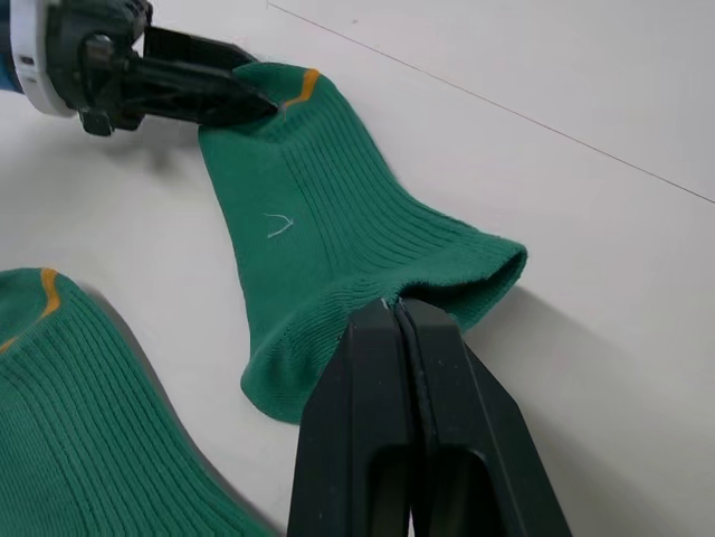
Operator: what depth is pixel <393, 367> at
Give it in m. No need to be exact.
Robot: around 0.07 m
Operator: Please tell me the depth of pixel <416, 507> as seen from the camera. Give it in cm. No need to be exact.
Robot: around 6 cm
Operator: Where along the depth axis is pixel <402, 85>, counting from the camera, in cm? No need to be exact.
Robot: around 25 cm
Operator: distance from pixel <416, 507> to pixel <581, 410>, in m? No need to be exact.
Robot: around 0.10 m
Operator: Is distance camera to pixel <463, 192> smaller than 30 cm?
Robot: yes
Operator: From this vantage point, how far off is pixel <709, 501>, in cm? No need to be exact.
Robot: around 12 cm
